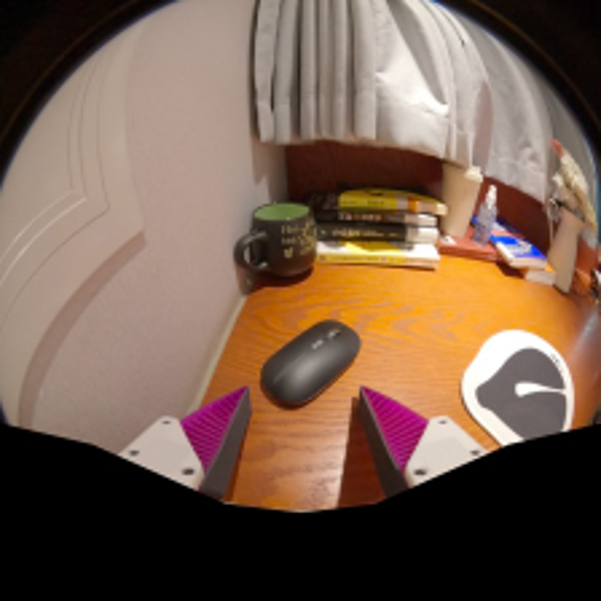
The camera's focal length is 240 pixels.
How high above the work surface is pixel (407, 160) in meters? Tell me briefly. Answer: Relative to the work surface, the height of pixel (407, 160) is 0.158 m.
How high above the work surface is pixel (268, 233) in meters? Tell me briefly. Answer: Pixel (268, 233) is 0.084 m above the work surface.
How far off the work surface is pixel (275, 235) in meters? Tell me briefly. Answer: Measured up from the work surface, pixel (275, 235) is at 0.081 m.
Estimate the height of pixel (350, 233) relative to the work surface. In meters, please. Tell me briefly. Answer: Measured up from the work surface, pixel (350, 233) is at 0.041 m.
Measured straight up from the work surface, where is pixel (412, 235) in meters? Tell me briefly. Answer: Relative to the work surface, the height of pixel (412, 235) is 0.043 m.
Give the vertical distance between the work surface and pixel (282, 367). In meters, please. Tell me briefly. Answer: Pixel (282, 367) is 0.029 m above the work surface.
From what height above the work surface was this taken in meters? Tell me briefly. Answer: The camera is 0.201 m above the work surface.
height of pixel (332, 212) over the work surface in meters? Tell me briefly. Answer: Measured up from the work surface, pixel (332, 212) is at 0.068 m.
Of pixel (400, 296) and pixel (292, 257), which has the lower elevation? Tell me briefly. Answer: The one that's lower is pixel (400, 296).
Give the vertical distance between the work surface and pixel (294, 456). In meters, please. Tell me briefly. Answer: Pixel (294, 456) is 0.000 m above the work surface.
